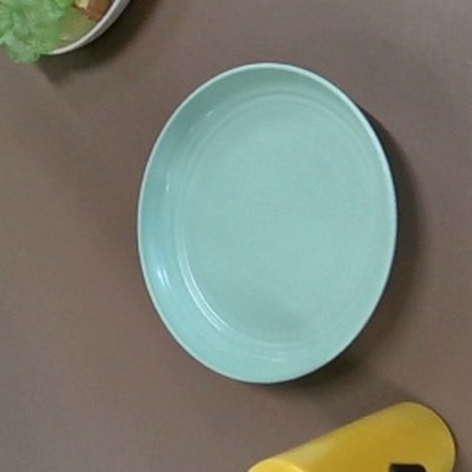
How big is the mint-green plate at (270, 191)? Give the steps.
Physical size ≈ 19.5 cm
Edges: (267, 65), (267, 381)
Size in the image = 381 − 65 = 316 px
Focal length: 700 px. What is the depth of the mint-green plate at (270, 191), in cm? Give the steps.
Distance from the camera = focal length × physical size ÷ size in the image = 700 × 19.5 ÷ 316 = 43.2 cm
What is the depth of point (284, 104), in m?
0.438
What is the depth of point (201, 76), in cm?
49.9
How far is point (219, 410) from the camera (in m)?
0.480
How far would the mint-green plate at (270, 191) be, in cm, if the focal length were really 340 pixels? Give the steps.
Distance from the camera = focal length × physical size ÷ size in the image = 340 × 19.5 ÷ 316 = 21.0 cm
